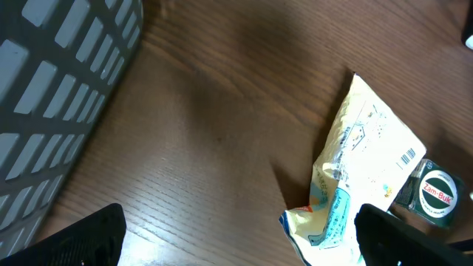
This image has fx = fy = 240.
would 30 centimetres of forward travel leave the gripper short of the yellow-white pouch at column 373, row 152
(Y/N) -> N
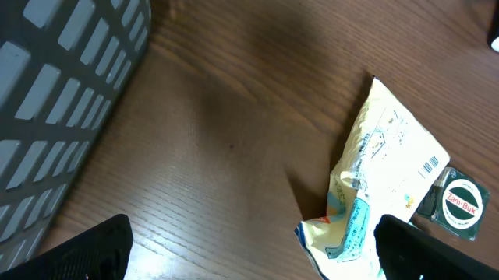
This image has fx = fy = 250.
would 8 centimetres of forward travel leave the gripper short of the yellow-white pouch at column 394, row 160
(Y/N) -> Y
